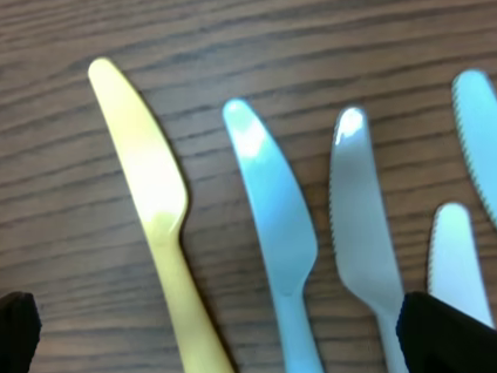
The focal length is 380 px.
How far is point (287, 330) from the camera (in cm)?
16.1
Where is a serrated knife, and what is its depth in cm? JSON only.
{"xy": [288, 242], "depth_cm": 15.6}
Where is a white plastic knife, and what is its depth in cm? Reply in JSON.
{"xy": [455, 277], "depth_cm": 15.2}
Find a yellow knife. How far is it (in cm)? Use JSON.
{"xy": [144, 154], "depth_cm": 16.1}
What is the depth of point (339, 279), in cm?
15.8
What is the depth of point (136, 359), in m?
0.169
